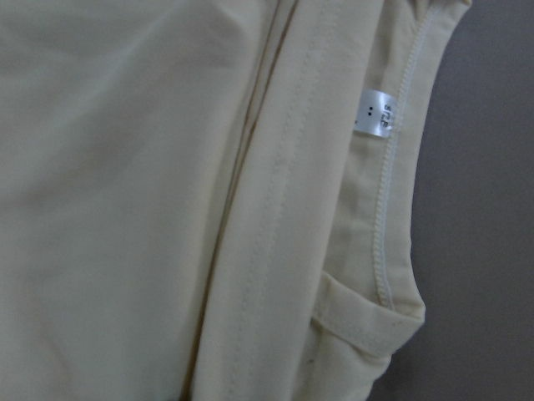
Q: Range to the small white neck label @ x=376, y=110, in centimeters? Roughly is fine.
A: Approx. 17 centimeters
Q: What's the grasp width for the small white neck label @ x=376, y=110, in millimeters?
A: Approx. 16 millimeters
